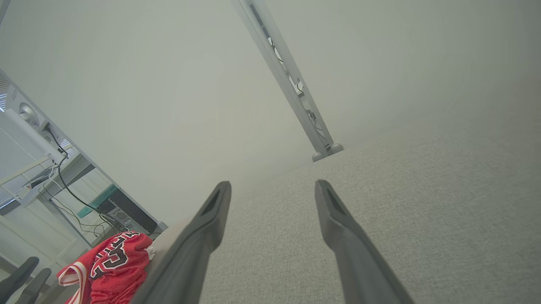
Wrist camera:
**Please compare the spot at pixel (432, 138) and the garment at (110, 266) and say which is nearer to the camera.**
the spot at pixel (432, 138)

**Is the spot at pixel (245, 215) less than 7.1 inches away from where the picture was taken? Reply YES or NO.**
NO

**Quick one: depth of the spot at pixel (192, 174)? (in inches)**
~36.6 inches

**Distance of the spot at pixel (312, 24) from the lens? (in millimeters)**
~561 millimeters

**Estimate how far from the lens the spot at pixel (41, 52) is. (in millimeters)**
~738 millimeters

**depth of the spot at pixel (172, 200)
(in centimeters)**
~105.2 centimeters

